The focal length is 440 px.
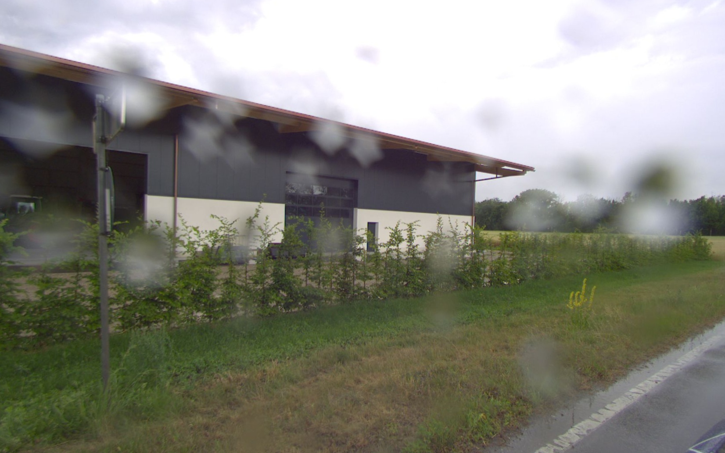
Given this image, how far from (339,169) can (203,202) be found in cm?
974

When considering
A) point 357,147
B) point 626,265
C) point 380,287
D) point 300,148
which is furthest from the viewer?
point 357,147

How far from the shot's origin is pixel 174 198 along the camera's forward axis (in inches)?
879

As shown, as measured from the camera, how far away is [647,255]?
21546mm

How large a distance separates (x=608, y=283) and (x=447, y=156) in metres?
20.5

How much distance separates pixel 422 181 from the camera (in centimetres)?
3543

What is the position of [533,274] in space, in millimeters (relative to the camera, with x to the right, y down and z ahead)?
(5724, 1549, 14652)

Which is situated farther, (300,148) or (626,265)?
(300,148)

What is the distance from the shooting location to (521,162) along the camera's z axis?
35614 mm

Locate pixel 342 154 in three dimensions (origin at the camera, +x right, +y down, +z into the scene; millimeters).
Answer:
(-1368, -4743, 29792)

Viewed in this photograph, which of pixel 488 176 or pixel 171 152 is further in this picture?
pixel 488 176

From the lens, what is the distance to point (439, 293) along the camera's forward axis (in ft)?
34.9

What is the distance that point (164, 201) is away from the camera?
2210cm

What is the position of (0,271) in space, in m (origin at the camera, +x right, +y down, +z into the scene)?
(-4.50, 0.54, 5.31)

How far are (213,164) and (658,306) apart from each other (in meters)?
21.2

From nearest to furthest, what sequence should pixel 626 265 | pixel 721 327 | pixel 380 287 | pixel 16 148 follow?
pixel 721 327 < pixel 380 287 < pixel 626 265 < pixel 16 148

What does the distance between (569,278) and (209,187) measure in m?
18.1

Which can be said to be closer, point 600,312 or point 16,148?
point 600,312

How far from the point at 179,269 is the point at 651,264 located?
73.7ft

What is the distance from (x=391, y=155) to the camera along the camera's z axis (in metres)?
33.0

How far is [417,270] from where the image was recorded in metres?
10.5

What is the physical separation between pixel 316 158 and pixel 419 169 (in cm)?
1027

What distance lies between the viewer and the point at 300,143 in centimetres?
2751
